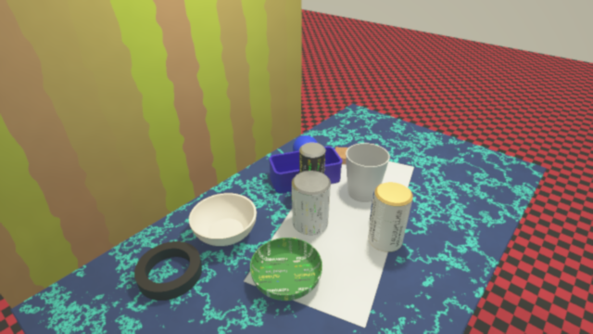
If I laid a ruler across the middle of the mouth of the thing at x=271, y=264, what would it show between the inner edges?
Approximately 0.122 m
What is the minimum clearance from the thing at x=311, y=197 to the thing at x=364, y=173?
Approximately 0.076 m
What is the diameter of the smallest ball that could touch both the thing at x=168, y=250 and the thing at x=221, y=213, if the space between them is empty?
Approximately 0.016 m
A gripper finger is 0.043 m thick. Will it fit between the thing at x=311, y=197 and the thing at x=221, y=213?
Yes
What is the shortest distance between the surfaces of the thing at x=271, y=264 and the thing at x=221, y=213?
Approximately 0.038 m
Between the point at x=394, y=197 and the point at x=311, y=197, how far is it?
Approximately 0.145 m
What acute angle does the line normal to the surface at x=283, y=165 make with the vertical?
Approximately 90 deg
